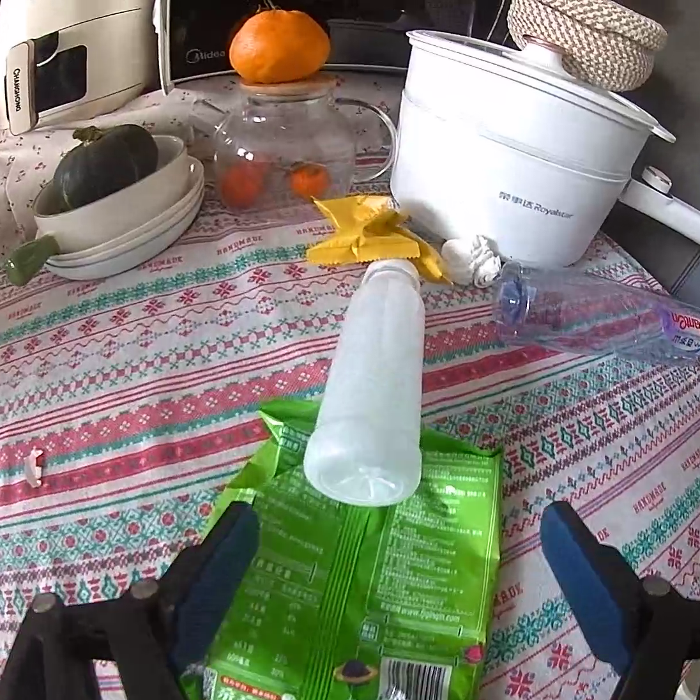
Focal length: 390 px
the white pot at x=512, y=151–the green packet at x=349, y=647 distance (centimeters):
31
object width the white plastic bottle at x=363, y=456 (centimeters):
5
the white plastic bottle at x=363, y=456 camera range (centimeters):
15
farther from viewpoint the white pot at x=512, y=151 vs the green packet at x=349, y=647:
white pot
